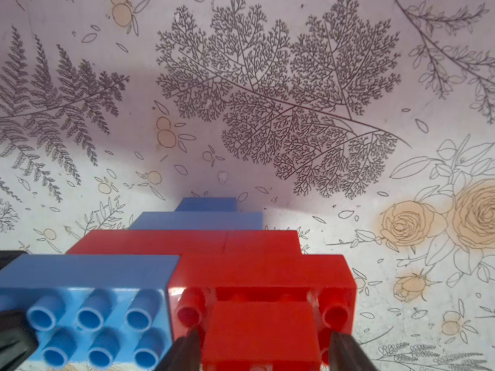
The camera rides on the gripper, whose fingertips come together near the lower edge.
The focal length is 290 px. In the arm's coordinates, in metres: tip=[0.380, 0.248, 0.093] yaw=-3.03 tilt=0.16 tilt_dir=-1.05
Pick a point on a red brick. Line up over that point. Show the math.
Red brick: pixel (261, 366)
Going straight down, the gripper lands at: (276, 358)
Offset right in the picture ≈ -0.005 m
Offset up in the picture ≈ 0.012 m, after correcting for the viewing angle (in raw pixels, the point is below the landing spot)
Picture right, in the arm's axes = (cos(yaw), sin(yaw)) = (cos(-3.03), sin(-3.03)) = (-0.994, -0.111)
Picture up, in the arm's axes = (-sin(yaw), cos(yaw)) = (0.111, -0.994)
Move = offset right × picture right + offset up × picture up = -0.005 × (-0.994, -0.111) + 0.012 × (0.111, -0.994) = (0.006, -0.011) m
Goal = tip + move = (0.380, 0.248) + (0.006, -0.011) = (0.386, 0.237) m
Distance to move = √(0.006² + (-0.011)²) = 0.013 m
Lined up to begin with (within 0.02 m)? 0.013 < 0.02, so yes
